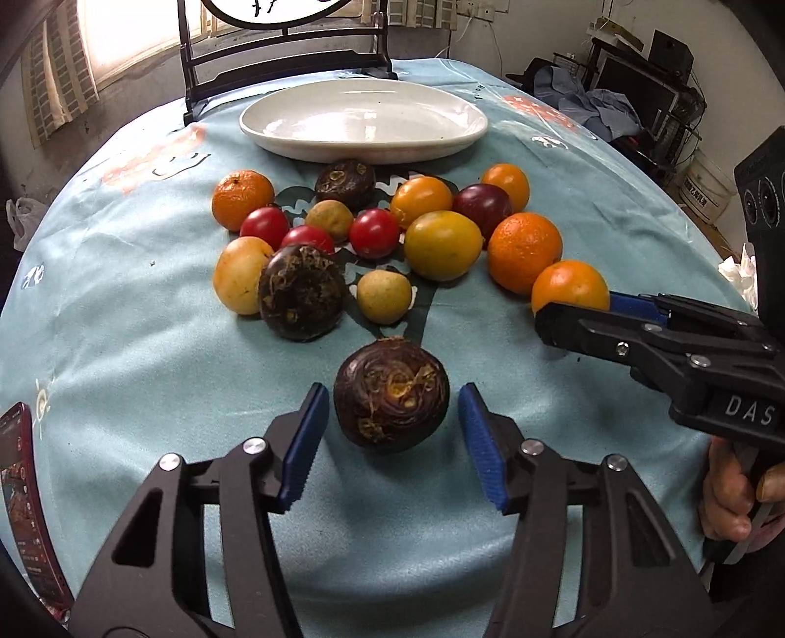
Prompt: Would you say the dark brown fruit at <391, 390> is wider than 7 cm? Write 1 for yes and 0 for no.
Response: 0

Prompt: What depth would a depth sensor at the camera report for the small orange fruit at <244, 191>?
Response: about 16.6 cm

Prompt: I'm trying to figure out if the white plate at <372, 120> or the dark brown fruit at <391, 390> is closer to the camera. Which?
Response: the dark brown fruit

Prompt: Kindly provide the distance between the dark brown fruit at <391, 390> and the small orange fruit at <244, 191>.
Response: about 15.4 cm

